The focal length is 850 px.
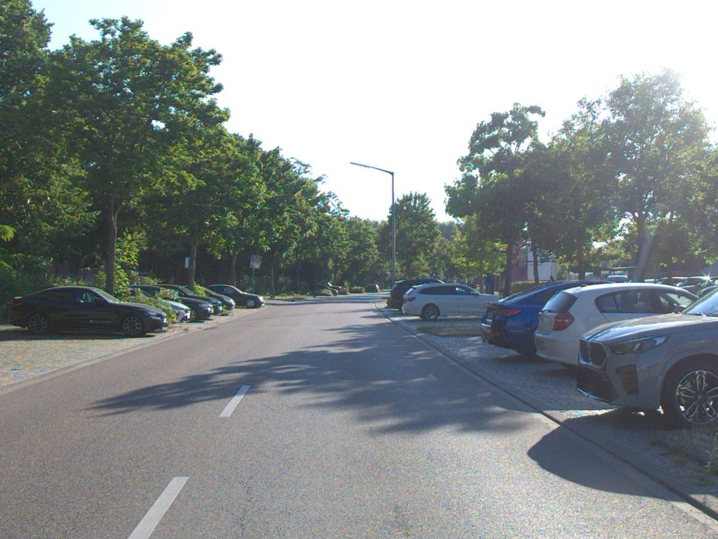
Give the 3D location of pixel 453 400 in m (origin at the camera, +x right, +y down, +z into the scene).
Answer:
(1.26, 1.66, 11.28)

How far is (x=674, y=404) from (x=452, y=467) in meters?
2.81

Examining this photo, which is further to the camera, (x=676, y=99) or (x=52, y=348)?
(x=676, y=99)

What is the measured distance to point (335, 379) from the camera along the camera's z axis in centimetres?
1353

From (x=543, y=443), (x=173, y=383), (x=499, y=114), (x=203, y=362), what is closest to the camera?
(x=543, y=443)

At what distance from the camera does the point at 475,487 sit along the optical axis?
645 cm

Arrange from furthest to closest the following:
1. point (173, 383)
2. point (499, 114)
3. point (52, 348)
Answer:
1. point (499, 114)
2. point (52, 348)
3. point (173, 383)

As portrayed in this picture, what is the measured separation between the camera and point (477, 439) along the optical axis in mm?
8421

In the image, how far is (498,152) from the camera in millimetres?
25827

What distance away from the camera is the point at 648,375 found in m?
8.60

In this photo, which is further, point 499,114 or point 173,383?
point 499,114

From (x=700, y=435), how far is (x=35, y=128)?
23005 millimetres

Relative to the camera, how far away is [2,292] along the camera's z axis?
103 feet

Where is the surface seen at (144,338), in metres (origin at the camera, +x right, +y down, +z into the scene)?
(-6.71, 2.05, 26.54)

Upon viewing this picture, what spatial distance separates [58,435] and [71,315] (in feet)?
59.8

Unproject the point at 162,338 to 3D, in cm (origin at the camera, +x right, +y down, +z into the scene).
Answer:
(-628, 209, 2707)

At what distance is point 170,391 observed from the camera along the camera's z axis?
12.4 m

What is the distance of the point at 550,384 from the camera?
12.8 meters

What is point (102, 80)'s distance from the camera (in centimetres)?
2623

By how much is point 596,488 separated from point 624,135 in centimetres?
2369

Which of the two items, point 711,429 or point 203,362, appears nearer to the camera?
point 711,429

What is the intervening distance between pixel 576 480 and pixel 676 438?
5.60ft

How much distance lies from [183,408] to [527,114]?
18.6 m
